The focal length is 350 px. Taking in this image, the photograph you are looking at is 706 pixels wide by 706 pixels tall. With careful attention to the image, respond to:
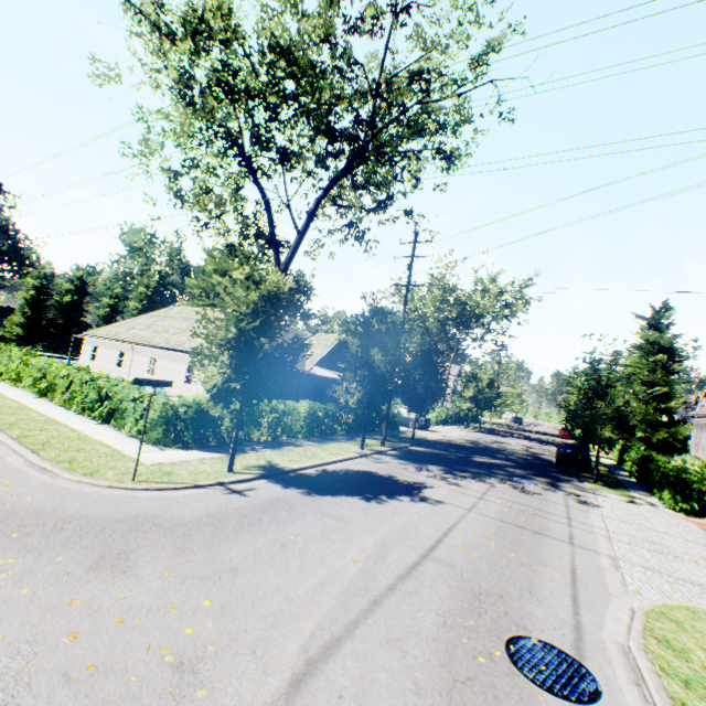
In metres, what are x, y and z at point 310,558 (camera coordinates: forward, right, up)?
(6.49, -0.78, -3.78)

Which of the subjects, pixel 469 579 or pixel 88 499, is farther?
pixel 88 499

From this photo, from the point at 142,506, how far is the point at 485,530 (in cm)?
835

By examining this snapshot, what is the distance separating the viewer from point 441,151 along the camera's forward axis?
67.1 ft

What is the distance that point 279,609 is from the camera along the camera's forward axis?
499 cm

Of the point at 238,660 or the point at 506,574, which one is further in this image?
the point at 506,574

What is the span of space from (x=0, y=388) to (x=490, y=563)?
22581 mm

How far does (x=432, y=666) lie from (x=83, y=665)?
392 centimetres

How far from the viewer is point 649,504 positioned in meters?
15.6

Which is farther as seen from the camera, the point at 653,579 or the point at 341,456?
the point at 341,456

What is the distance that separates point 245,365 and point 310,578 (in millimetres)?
6345

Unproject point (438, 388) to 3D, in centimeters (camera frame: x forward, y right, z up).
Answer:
(2270, 550, -231)

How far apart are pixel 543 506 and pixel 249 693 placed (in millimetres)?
12149

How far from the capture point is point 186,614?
181 inches

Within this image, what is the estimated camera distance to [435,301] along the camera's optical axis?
38000 mm

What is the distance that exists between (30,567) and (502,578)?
7.89 metres

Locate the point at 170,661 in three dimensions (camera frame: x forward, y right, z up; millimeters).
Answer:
(3871, -2002, -3381)

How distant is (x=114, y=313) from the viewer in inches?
2346

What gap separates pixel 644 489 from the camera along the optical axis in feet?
63.7

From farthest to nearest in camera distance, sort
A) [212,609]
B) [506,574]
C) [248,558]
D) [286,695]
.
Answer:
1. [506,574]
2. [248,558]
3. [212,609]
4. [286,695]

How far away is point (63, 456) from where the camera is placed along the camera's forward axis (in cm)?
942

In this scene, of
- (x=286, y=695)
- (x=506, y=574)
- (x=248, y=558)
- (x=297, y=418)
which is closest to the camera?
(x=286, y=695)

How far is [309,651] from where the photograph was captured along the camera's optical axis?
4.32m
